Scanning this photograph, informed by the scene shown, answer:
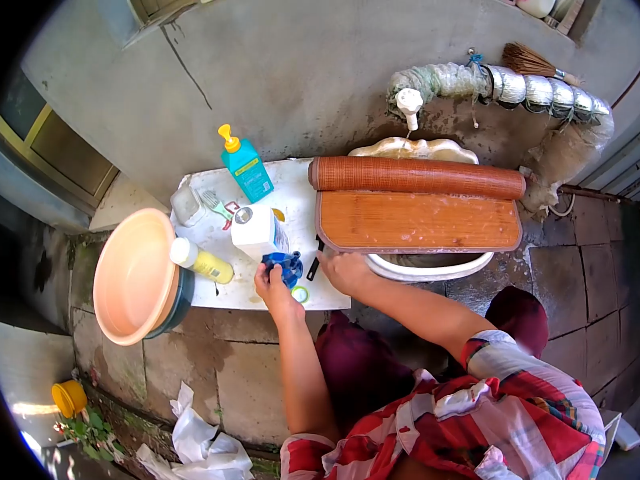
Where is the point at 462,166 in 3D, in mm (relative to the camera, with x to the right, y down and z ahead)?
(357, -192, 531)

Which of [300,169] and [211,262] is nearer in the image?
[211,262]

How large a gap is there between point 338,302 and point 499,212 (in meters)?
0.52

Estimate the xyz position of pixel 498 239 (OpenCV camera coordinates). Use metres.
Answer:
(0.475, -0.004, 0.530)

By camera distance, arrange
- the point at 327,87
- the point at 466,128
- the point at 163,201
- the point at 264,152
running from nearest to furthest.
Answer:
1. the point at 327,87
2. the point at 466,128
3. the point at 264,152
4. the point at 163,201

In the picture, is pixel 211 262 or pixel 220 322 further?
pixel 220 322

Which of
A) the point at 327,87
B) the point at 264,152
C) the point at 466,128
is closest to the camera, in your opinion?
the point at 327,87

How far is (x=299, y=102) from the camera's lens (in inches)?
20.62

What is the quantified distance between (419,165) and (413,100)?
0.24 meters

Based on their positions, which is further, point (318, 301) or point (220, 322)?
point (220, 322)

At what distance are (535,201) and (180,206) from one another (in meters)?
1.25

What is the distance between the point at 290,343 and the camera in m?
0.38

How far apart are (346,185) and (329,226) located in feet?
0.35

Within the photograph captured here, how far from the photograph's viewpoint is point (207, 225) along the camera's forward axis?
27.78 inches

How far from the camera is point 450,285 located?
0.92 m

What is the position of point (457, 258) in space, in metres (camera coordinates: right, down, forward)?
(0.478, 0.065, 0.760)

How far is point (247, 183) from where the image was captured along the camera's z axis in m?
0.60

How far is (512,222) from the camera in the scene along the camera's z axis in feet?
1.80

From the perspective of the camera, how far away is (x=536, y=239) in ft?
3.04

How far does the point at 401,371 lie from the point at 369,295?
0.20 metres

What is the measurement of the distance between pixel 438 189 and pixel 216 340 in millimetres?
1040

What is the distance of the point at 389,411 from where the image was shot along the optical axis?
291mm

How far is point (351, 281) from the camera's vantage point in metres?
0.46
